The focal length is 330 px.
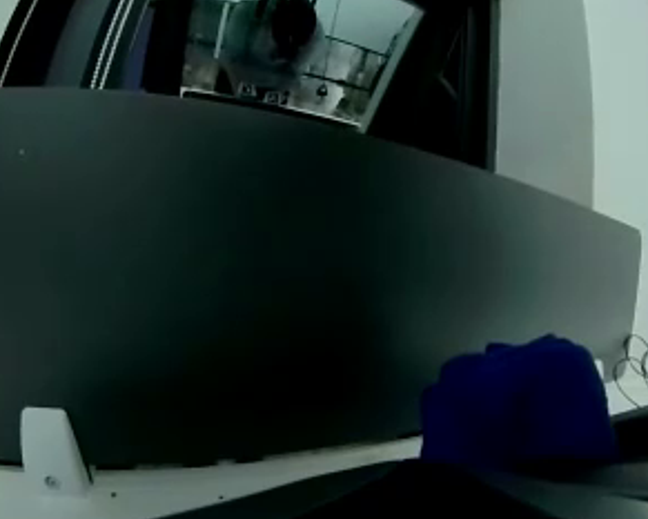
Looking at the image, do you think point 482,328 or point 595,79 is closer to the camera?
point 482,328

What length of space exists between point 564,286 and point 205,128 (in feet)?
1.24

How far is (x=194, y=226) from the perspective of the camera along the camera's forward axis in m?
0.22

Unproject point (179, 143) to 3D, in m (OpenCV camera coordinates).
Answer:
(-0.094, -0.073, 0.217)

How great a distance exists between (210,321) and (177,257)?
0.05 metres

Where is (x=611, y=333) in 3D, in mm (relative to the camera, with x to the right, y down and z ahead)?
(396, 98, 351)

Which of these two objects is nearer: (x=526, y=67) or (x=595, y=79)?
(x=595, y=79)

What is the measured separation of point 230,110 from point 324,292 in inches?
5.47

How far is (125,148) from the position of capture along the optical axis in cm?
20.8

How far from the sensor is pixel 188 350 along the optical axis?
219 mm

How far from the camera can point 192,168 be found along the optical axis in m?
0.22

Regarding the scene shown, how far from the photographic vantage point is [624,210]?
484mm

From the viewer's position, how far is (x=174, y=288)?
0.713 ft

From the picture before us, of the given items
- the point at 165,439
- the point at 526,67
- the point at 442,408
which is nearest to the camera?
the point at 442,408

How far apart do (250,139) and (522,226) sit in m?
0.26

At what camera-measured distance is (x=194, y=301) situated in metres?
0.22

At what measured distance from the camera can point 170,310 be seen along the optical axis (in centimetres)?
21.7

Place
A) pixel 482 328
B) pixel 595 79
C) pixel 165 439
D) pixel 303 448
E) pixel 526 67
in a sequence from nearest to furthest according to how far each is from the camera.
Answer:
1. pixel 165 439
2. pixel 303 448
3. pixel 482 328
4. pixel 595 79
5. pixel 526 67

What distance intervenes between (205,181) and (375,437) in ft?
0.76

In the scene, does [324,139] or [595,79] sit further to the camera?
[595,79]

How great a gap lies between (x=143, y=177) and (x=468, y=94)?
0.76 meters

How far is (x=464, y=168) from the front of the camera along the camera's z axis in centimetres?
27.6

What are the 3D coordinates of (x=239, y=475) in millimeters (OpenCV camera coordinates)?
(-71, 156, 228)
